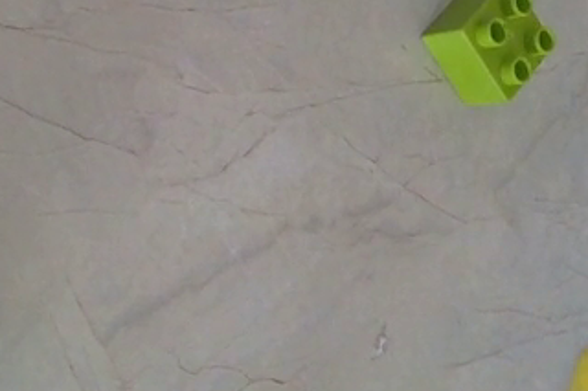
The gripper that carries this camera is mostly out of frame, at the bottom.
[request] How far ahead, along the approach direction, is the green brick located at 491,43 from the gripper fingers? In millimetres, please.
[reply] 150 millimetres
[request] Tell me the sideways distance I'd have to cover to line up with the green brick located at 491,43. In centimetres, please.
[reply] 9.3 centimetres right
